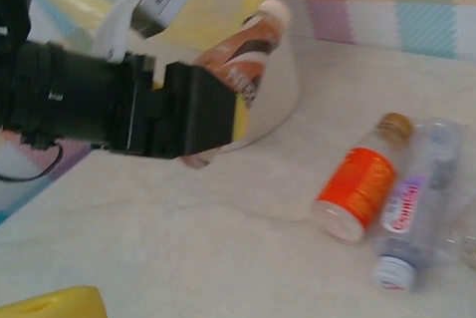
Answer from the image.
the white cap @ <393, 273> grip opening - 3.3 cm
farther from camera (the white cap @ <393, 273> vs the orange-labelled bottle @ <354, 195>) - the orange-labelled bottle
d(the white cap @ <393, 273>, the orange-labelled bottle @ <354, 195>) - 7.9 cm
